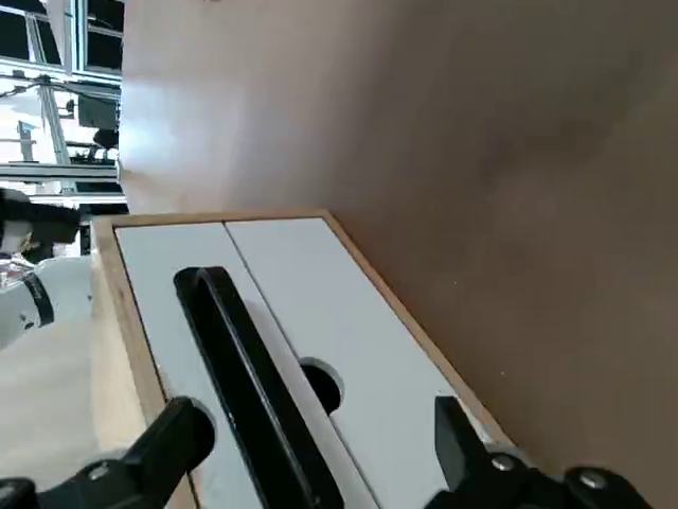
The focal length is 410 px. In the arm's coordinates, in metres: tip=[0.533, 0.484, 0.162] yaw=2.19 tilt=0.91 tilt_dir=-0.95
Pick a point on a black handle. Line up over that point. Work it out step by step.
Black handle: pixel (290, 474)
Where the gripper would land: (534, 323)
Gap right in the picture ≈ -0.027 m
Gap up in the picture ≈ -0.046 m
Picture right, in the arm's axes = (cos(yaw), sin(yaw)) = (cos(2.19), sin(2.19)) = (-0.580, 0.814)
Picture up, in the arm's axes = (-sin(yaw), cos(yaw)) = (-0.814, -0.580)
Move = gap right × picture right + gap up × picture up = -0.027 × (-0.580, 0.814) + (-0.046) × (-0.814, -0.580) = (0.053, 0.005) m
Target = tip + move = (0.533, 0.484) + (0.053, 0.005) = (0.586, 0.489) m
Distance to move = √(0.053² + 0.005²) = 0.053 m
Lined up to begin with (within 0.02 m)? 0.053 ≥ 0.02, so no
